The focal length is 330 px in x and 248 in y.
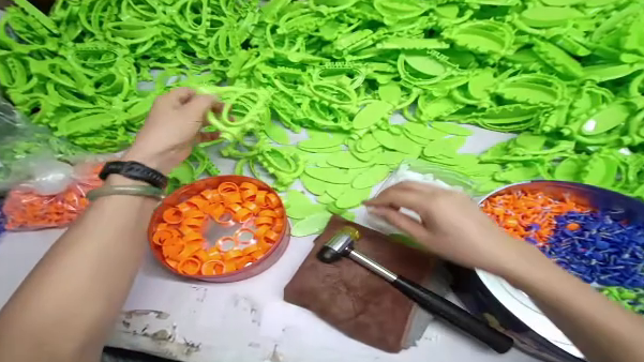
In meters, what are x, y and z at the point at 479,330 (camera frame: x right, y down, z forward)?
(0.156, 0.201, 0.345)

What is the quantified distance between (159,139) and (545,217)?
0.488m

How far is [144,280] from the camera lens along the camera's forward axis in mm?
393

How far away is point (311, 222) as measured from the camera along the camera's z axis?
0.442m

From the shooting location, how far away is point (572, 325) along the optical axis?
268mm

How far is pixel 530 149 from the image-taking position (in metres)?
0.523

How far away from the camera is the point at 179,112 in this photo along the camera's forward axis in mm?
319

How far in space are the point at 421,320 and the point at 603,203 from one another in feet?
1.136

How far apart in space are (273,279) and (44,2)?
0.828 m

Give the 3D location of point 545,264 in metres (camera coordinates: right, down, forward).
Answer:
(0.171, 0.087, 0.272)

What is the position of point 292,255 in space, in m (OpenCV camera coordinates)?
(-0.040, 0.130, 0.428)

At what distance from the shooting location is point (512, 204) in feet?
1.538

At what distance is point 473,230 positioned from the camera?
10.84 inches

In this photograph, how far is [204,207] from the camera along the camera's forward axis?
1.434 feet

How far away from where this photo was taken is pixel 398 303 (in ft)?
1.179
